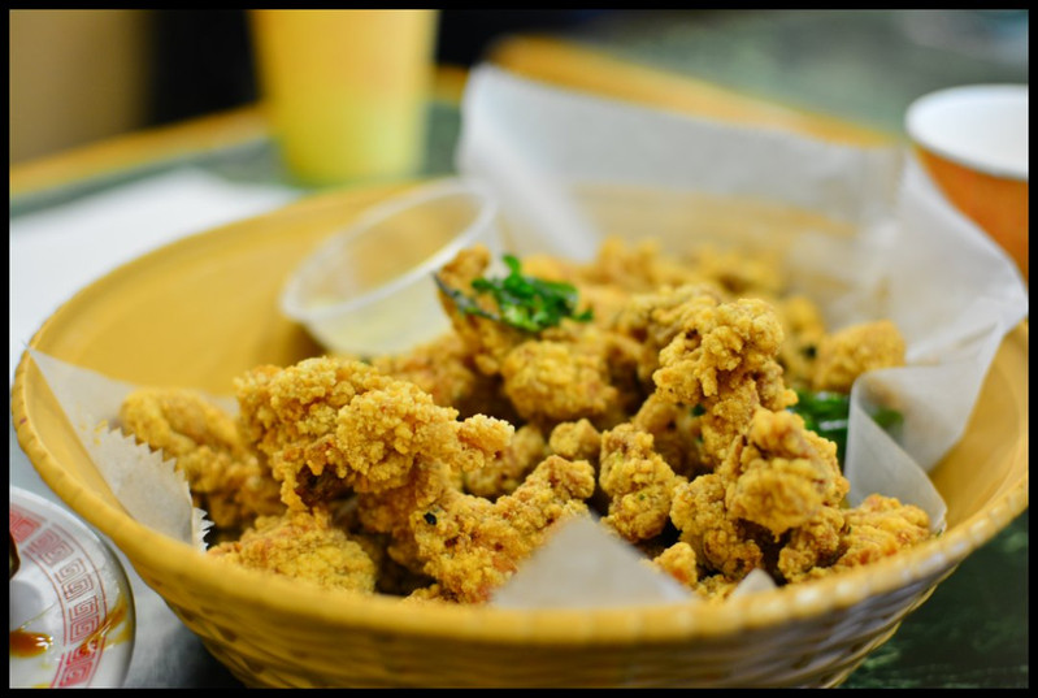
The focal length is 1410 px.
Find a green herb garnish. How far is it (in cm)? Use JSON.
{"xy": [521, 299], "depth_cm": 35.8}
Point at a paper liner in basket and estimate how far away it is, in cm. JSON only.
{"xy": [769, 176], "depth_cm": 47.2}
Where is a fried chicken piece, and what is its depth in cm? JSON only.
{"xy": [356, 428], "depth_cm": 30.2}
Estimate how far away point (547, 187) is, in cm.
47.4
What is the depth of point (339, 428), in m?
0.304
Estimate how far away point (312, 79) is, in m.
0.586
